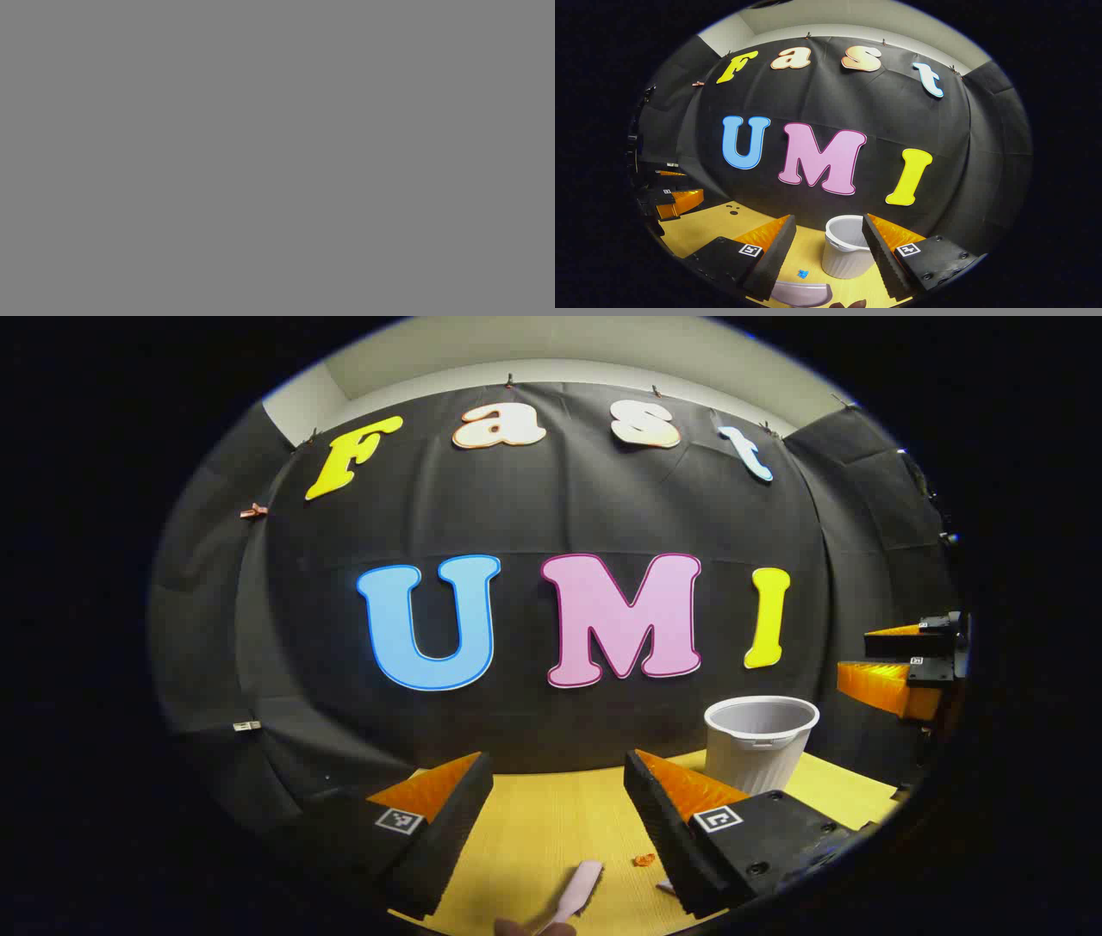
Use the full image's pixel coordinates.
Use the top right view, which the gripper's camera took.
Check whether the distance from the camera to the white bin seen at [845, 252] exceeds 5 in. yes
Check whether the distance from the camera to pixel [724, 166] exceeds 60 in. no
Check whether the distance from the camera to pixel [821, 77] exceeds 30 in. no
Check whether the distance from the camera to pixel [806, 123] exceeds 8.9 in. yes
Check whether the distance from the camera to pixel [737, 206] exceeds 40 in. no
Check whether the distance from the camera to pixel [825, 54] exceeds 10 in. yes
